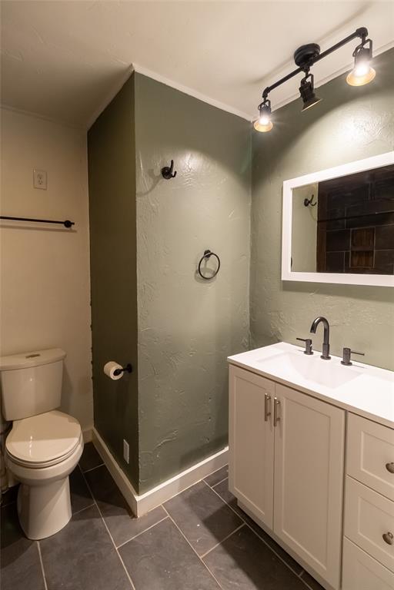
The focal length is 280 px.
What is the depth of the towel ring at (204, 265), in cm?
171.2
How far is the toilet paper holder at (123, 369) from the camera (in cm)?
154.7
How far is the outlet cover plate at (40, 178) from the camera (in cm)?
182.4
